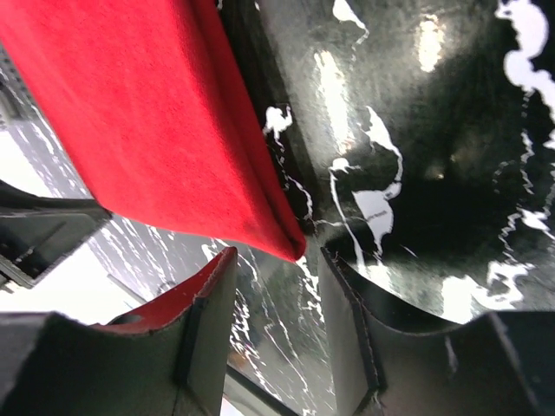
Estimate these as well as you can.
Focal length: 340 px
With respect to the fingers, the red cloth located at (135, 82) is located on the left.
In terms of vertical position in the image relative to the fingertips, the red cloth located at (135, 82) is further up.
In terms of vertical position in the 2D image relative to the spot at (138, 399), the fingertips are further up.
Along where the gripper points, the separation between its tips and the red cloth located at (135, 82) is 5.6 cm.
